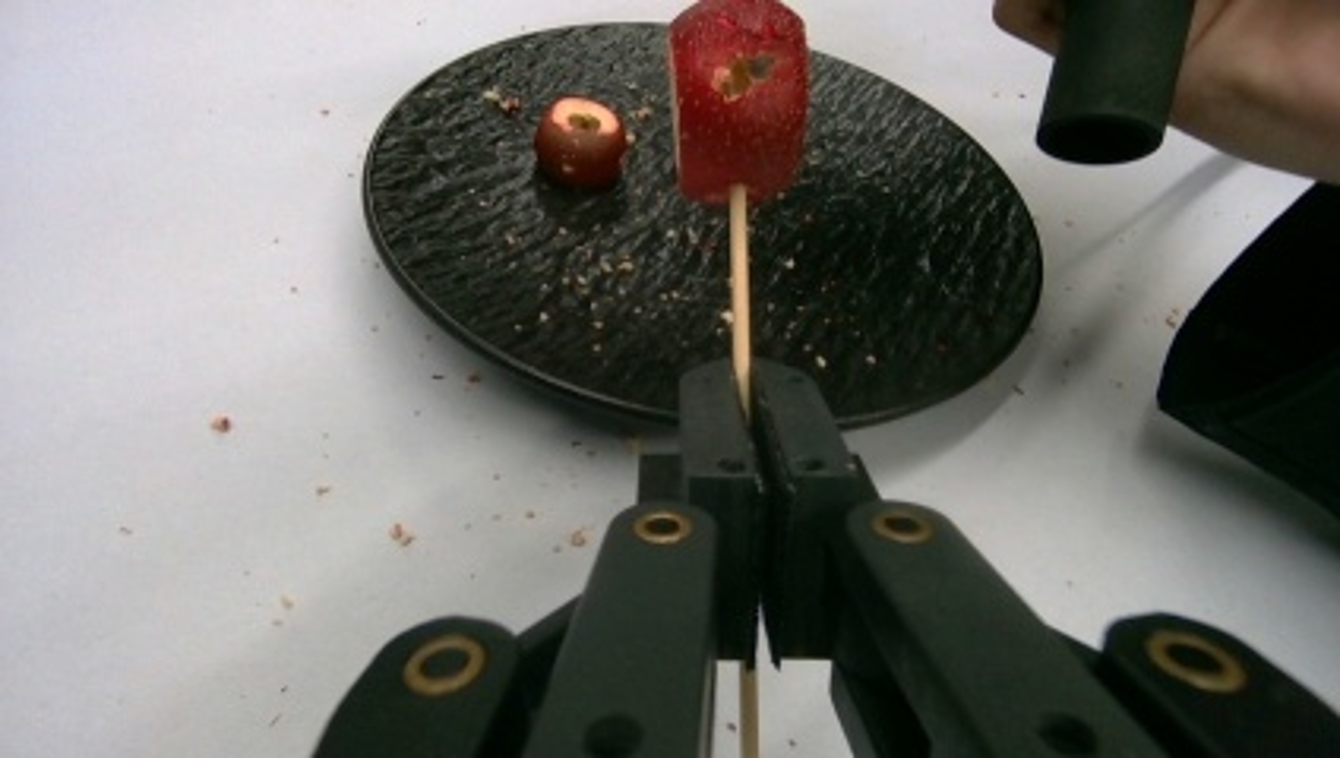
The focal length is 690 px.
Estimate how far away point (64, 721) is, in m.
0.120
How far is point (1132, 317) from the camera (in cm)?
23.1
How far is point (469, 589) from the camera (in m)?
0.144
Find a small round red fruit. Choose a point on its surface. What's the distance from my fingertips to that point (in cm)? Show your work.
Where the fingertips would meet: at (729, 425), depth ≈ 11.4 cm
Small round red fruit: at (579, 140), depth ≈ 21.5 cm
Forward = object depth - fingertip depth = 21.5 - 11.4 = 10.1 cm
Right of the fingertips ≈ -3.8 cm
Down from the fingertips ≈ -8.3 cm
Straight-line distance = sqrt(forward^2 + right^2 + down^2) = sqrt(10.1^2 + (-3.8)^2 + (-8.3)^2) = 13.6 cm
